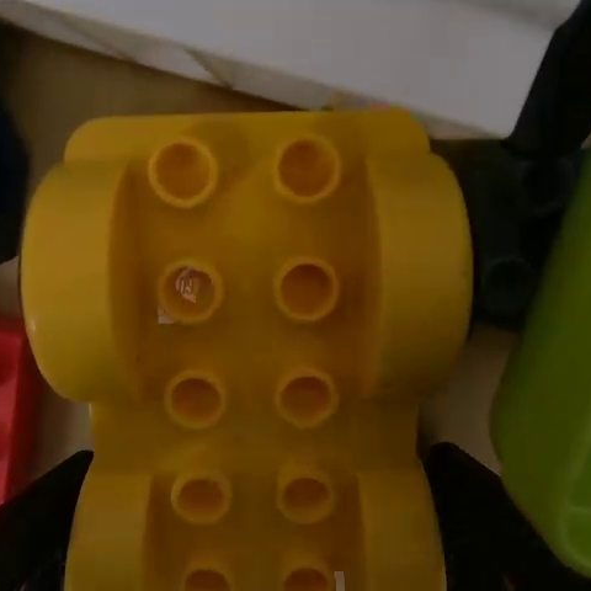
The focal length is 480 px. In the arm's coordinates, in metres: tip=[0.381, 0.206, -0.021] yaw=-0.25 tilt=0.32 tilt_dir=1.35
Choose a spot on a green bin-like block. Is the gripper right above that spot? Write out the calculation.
Green bin-like block: at (570, 405)
Spot straight below the gripper: (265, 474)
Gap right in the image ≈ 0.030 m
Gap up in the image ≈ 0.030 m
Image right, in the arm's axes = (cos(yaw), sin(yaw)) = (cos(-0.25), sin(-0.25)) = (0.969, -0.247)
Image up, in the arm's axes = (-sin(yaw), cos(yaw)) = (0.247, 0.969)
Move = gap right * image right + gap up * image up = 0.030 * (0.969, -0.247) + 0.030 * (0.247, 0.969) = (0.036, 0.022) m
New position = tip + move = (0.381, 0.206) + (0.036, 0.022) = (0.417, 0.228) m
Distance to move = sqrt(0.036^2 + 0.022^2) = 0.042 m
Lined up (within 0.02 m)? 0.042 >= 0.02, so no
